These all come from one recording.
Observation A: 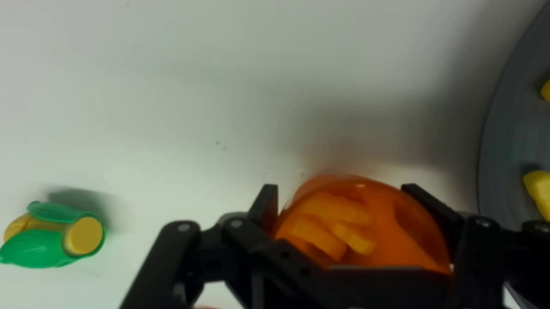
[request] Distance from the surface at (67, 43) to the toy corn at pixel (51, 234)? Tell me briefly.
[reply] Somewhere around 0.129 meters.
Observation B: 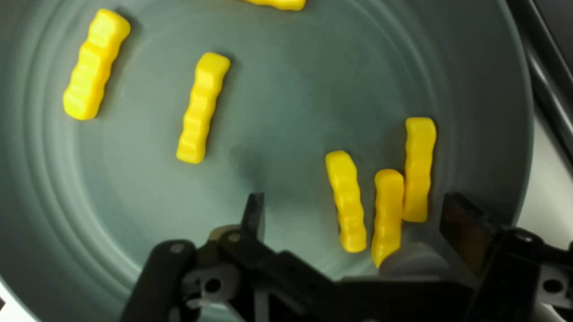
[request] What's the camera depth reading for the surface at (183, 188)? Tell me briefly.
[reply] Roughly 0.174 meters from the viewpoint.
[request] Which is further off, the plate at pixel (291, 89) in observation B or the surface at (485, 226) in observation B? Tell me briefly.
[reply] The plate at pixel (291, 89) in observation B lies farther out.
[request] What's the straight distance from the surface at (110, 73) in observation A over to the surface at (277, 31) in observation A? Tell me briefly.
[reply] About 0.118 meters apart.
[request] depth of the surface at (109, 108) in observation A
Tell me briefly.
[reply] The camera is 0.221 meters from the surface at (109, 108) in observation A.
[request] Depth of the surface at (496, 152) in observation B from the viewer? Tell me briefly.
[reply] Maybe 0.141 meters.
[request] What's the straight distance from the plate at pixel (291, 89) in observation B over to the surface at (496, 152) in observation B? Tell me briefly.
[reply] About 0.095 meters.
